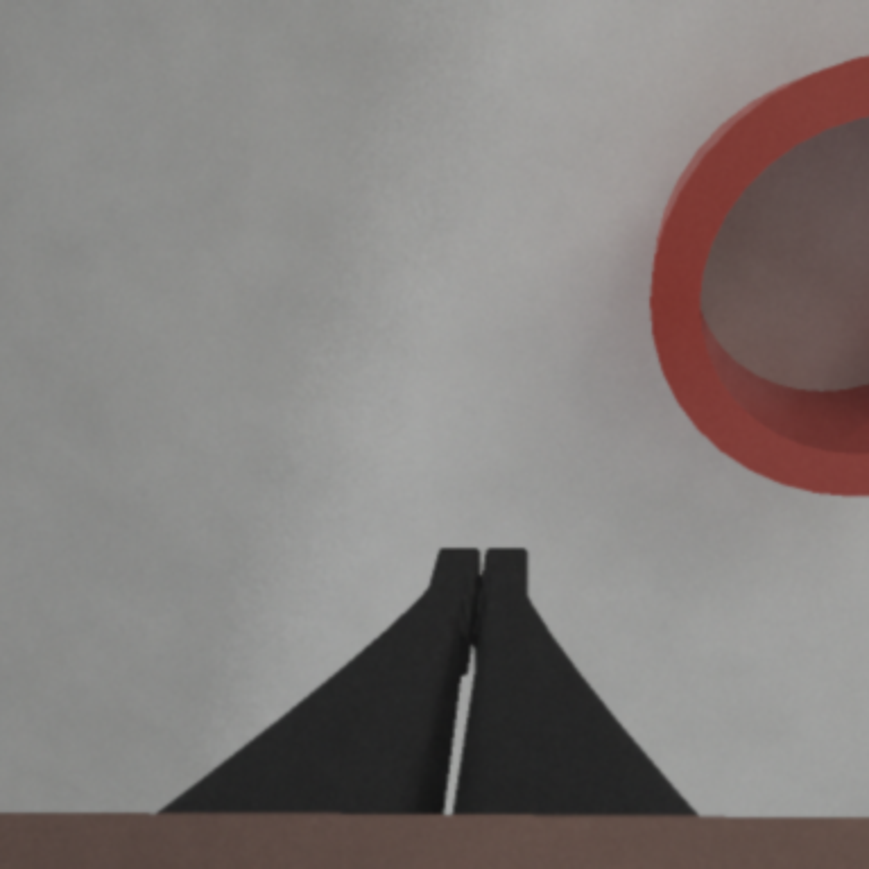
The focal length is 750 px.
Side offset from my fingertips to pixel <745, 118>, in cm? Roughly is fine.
5cm to the right or so.
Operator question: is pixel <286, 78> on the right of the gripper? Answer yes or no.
No
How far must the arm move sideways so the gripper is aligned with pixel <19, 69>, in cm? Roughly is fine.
Probably 15cm to the left.
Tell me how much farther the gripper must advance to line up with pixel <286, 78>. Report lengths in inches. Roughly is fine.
4in ahead.
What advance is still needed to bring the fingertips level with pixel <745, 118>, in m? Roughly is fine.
Close to 0.03m.
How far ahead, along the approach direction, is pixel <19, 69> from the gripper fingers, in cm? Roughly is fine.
Close to 11cm.
